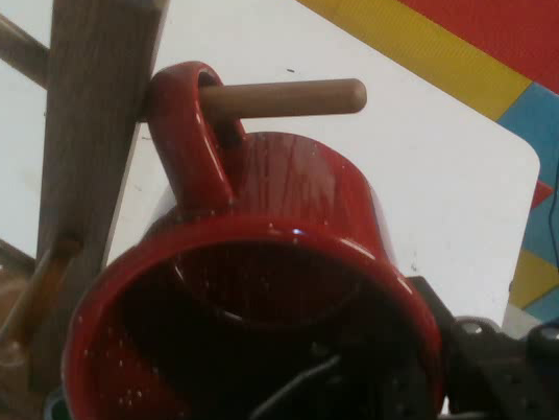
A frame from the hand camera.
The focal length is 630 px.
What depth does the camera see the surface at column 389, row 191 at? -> around 562 mm
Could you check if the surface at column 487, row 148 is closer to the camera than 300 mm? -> no
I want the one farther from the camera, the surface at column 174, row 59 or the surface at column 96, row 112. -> the surface at column 174, row 59
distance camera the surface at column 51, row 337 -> around 292 mm
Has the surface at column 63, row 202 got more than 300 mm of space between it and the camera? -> no
